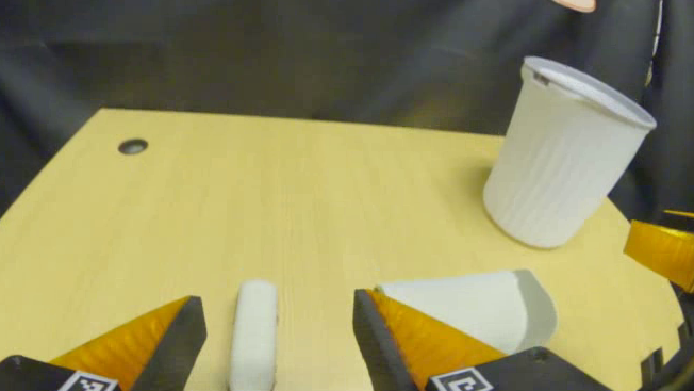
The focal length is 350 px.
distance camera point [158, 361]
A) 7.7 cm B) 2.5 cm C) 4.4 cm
A
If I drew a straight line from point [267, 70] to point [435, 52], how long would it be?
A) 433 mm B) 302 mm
B
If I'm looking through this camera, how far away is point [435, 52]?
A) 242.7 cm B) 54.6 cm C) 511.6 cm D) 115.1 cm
B
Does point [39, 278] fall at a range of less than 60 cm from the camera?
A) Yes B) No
A
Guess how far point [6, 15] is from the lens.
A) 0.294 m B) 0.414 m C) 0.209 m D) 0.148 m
A
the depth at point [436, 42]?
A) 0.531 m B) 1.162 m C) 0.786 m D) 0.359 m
A
